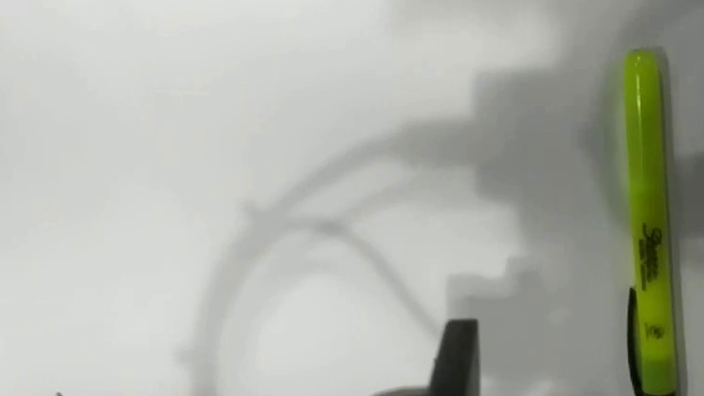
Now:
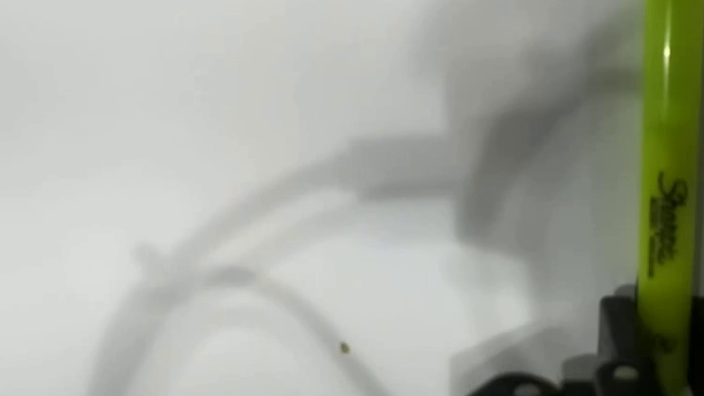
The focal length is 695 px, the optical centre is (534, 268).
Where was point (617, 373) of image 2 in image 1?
on the gripper
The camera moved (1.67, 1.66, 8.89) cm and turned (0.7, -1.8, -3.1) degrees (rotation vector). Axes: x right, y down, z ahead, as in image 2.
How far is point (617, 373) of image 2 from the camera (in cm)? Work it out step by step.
Same point in image 1: it moves with the camera, so can't triangulate
Estimated depth ~ 12.8 cm
